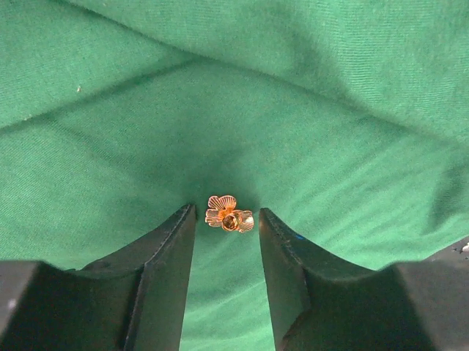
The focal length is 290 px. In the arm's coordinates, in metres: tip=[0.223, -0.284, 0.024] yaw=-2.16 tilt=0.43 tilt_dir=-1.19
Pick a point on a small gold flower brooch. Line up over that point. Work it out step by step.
Small gold flower brooch: at (229, 215)
Spot straight below the gripper: (226, 212)
Error right in the picture ≈ 0.001 m
Error up in the picture ≈ -0.002 m
Picture right, in the arm's axes = (cos(yaw), sin(yaw)) = (cos(-2.16), sin(-2.16)) = (-0.556, -0.831)
Picture up, in the arm's axes = (-sin(yaw), cos(yaw)) = (0.831, -0.556)
Move = error right × picture right + error up × picture up = 0.001 × (-0.556, -0.831) + (-0.002) × (0.831, -0.556) = (-0.002, 0.000) m
Goal = tip + move = (0.223, -0.284) + (-0.002, 0.000) = (0.221, -0.284) m
Distance to move = √((-0.002)² + 0.000²) = 0.002 m
Lined up to begin with (within 0.02 m)? 0.002 < 0.02, so yes
